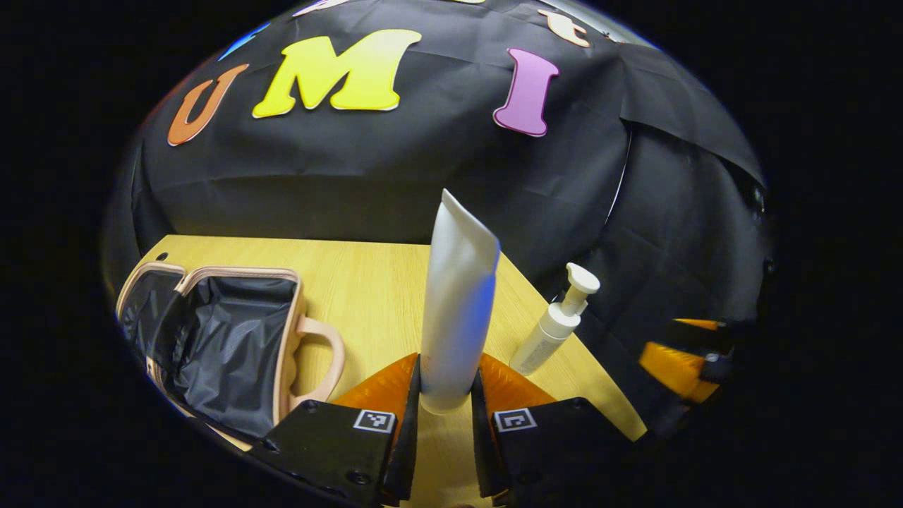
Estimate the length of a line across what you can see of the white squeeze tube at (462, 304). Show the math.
Physical span ≈ 2.9 cm
Endpoints: (424, 299), (491, 308)
Apparent span = √((491 − 424)² + (308 − 299)²) = 68 px
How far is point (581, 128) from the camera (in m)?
0.460
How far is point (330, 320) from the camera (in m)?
0.285
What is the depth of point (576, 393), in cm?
23.2
